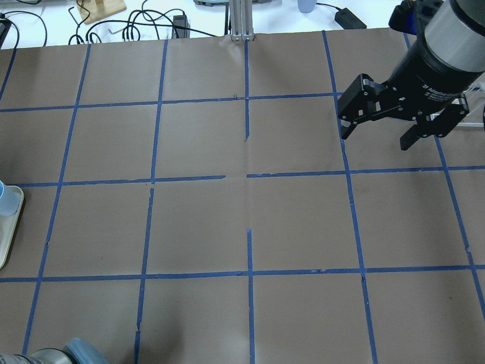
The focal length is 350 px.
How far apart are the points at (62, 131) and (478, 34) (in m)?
0.965
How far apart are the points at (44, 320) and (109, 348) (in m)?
0.162
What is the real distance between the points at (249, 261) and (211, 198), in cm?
17.8
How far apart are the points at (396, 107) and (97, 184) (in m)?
0.735
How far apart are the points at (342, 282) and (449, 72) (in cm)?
52.1
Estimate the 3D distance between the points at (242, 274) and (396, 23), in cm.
56.4
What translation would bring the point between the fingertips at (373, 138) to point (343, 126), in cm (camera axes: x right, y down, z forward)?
-5.1, -1.3, -2.9
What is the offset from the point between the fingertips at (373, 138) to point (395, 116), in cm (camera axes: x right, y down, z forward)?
0.5, -2.0, -6.4
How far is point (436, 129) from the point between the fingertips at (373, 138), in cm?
8.0
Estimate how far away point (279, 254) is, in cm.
79.9
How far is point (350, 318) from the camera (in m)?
0.737
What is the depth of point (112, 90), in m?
1.024
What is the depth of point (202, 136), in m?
0.939
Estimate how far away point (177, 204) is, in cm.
86.4
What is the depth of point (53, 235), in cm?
84.4
